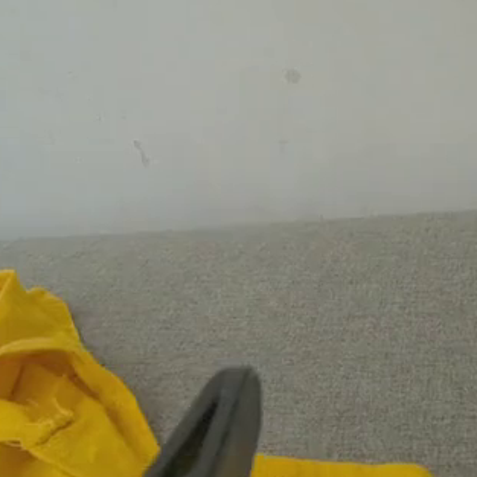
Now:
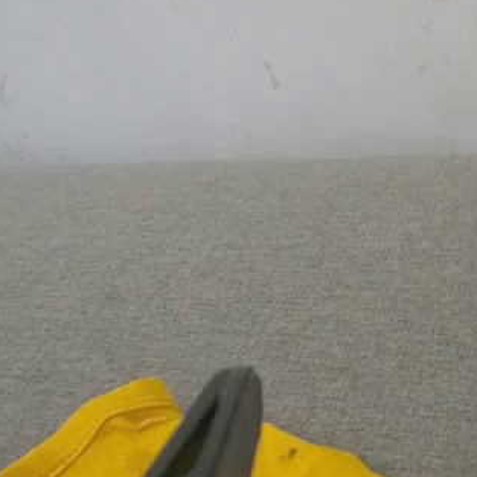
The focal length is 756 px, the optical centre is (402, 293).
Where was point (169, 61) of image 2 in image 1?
[41, 143]
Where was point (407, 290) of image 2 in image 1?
[252, 345]
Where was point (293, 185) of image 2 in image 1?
[155, 255]
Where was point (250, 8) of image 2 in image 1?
[117, 91]
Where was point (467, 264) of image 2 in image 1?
[308, 318]
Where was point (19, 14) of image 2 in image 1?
out of view
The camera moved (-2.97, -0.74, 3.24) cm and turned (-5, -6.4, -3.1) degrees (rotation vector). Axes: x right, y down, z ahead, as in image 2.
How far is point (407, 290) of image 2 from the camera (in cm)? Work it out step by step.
In image 1: (252, 345)
Lens distortion: small
Corrected for the turn = (252, 345) rotated by (5, 6.4, 3.1) degrees = (338, 273)
Disparity in x = 338 - 407 = -69 px
Pixels from centre = 338 - 402 = -64 px
Depth = (focal length * move right - pixels from centre * move ahead) / disparity = (756 * (-2.97) - (-64) * 3.24) / (-69) = (-2245.32 - (-207.36)) / (-69) = -2037.96 / (-69) = 29.5 cm
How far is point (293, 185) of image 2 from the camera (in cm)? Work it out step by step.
In image 1: (155, 255)
Lens distortion: small
Corrected for the turn = (155, 255) rotated by (5, 6.4, 3.1) degrees = (248, 180)
Disparity in x = 248 - 293 = -45 px
Pixels from centre = 248 - 402 = -154 px
Depth = (focal length * move right - pixels from centre * move ahead) / disparity = (756 * (-2.97) - (-154) * 3.24) / (-45) = (-2245.32 - (-498.96)) / (-45) = -1746.36 / (-45) = 38.8 cm
